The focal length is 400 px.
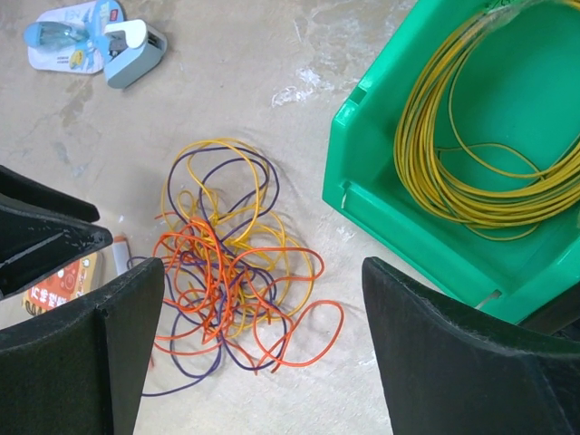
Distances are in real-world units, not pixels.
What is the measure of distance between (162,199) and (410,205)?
213mm

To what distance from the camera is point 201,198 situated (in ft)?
1.069

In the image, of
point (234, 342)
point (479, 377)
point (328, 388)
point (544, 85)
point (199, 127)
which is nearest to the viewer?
point (479, 377)

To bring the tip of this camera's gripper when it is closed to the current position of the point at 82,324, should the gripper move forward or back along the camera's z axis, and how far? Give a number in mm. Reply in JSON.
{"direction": "back", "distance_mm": 68}

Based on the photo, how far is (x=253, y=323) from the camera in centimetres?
28.9

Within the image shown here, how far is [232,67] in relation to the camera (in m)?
0.325

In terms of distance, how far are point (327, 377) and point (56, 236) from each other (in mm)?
207

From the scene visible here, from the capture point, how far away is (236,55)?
32.4 centimetres

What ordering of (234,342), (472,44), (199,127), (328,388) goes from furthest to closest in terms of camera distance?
(199,127) > (234,342) > (328,388) > (472,44)

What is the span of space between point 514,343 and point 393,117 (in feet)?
0.544

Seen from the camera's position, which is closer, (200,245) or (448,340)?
(448,340)

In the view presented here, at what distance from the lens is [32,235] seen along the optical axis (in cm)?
24.3

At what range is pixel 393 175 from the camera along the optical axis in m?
0.251

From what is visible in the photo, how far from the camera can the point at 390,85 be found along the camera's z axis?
194mm

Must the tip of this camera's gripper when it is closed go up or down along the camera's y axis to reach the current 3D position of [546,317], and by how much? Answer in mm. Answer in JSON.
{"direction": "down", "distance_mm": 24}

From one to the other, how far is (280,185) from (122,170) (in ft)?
0.567

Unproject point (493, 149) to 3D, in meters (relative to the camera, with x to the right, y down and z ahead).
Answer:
(0.117, -0.039, 0.234)

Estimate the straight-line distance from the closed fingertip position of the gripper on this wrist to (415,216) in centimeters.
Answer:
10.5

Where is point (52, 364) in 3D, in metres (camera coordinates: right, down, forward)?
(-0.043, 0.027, 0.068)

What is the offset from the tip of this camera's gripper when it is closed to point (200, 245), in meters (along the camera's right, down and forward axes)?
(-0.059, 0.004, 0.155)

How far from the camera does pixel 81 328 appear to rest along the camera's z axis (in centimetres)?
7.9

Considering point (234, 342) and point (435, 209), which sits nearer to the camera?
point (435, 209)

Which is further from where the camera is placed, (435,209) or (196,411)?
(196,411)

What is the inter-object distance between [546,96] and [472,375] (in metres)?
0.211

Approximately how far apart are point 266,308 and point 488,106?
0.193m

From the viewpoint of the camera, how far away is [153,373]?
1.090 feet

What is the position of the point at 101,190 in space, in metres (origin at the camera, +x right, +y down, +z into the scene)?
(-0.188, -0.027, 0.382)
